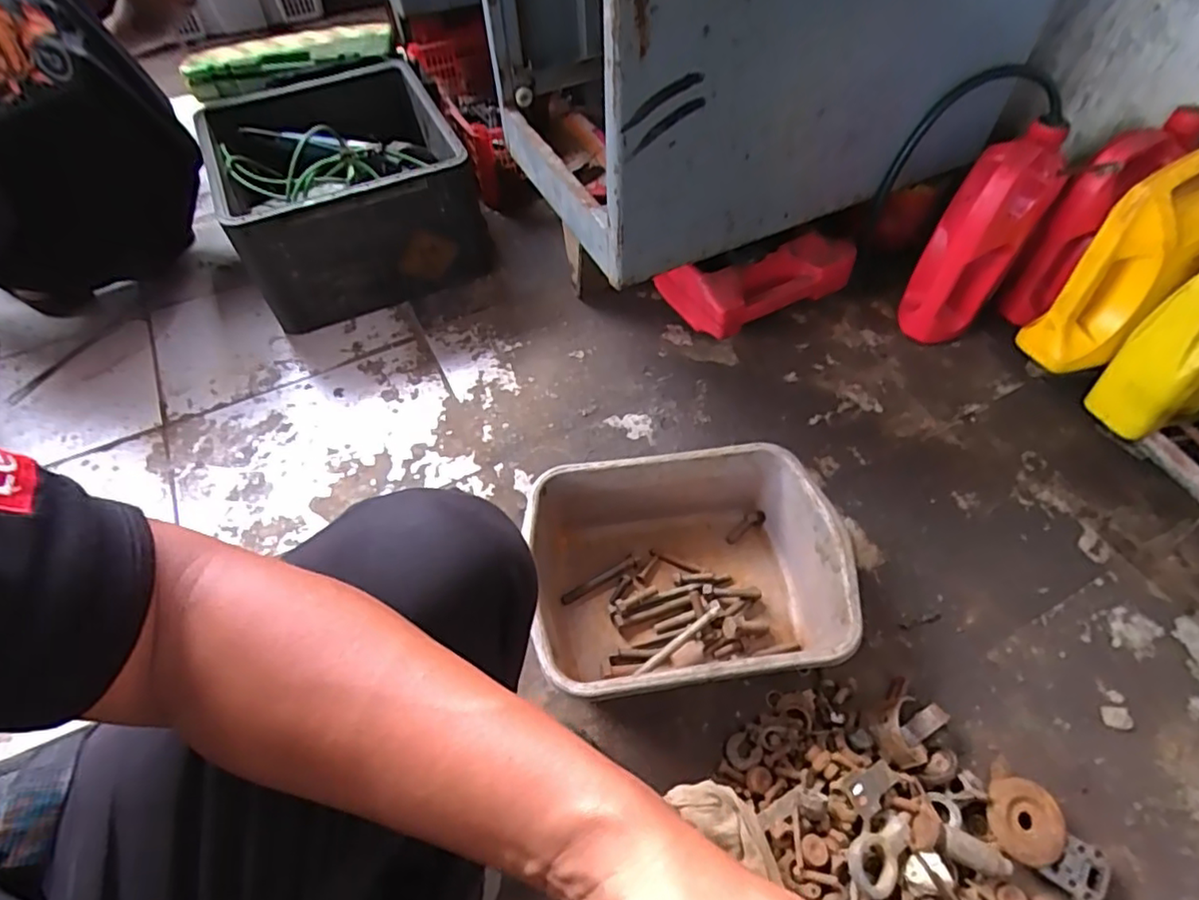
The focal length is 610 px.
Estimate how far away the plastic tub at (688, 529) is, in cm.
71.1
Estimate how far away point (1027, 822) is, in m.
0.589
